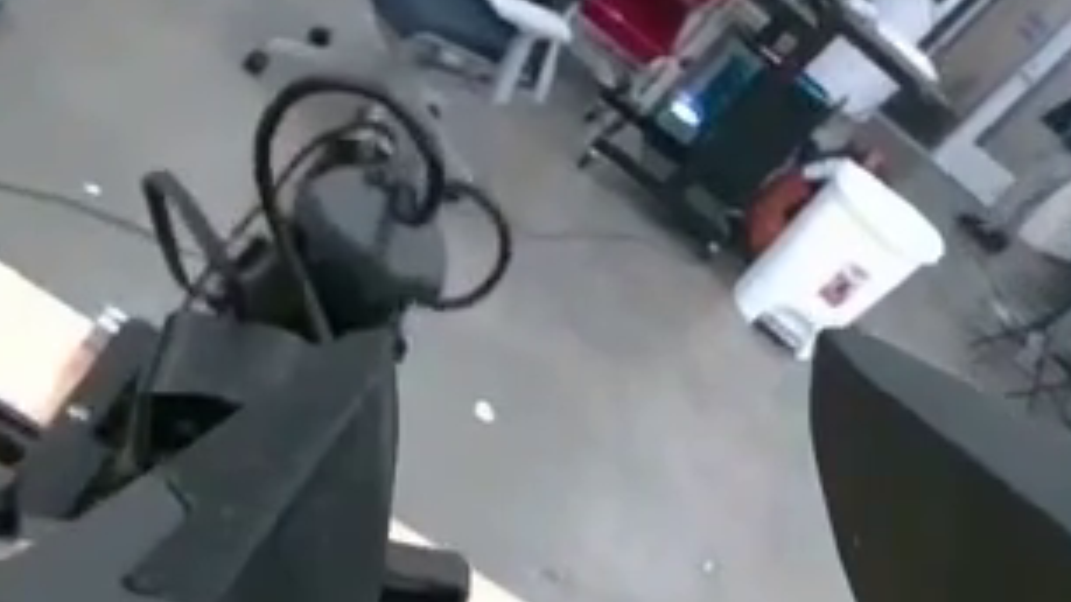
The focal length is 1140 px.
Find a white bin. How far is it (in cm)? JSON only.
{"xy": [855, 246], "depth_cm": 374.7}
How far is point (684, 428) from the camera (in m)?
3.058
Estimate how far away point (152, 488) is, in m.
0.072
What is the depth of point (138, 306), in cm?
204.0
